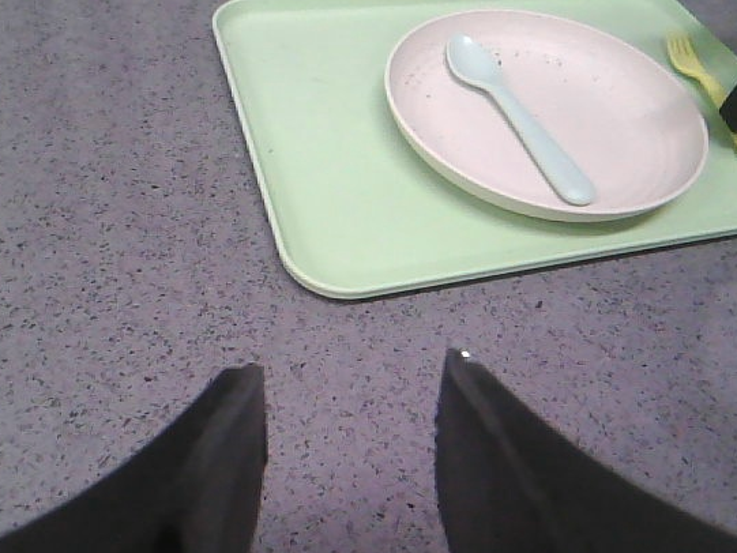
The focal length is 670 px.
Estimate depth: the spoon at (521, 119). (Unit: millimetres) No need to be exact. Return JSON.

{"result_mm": 418}

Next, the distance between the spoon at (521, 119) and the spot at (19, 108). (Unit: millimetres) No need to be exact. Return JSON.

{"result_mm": 301}

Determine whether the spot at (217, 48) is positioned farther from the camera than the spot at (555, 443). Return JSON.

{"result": true}

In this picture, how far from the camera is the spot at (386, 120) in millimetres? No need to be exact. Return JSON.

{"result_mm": 418}

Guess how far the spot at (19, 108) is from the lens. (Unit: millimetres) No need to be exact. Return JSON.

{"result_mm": 385}

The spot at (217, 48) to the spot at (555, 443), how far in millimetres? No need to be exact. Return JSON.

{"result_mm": 419}

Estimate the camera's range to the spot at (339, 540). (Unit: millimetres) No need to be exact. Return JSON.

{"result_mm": 262}

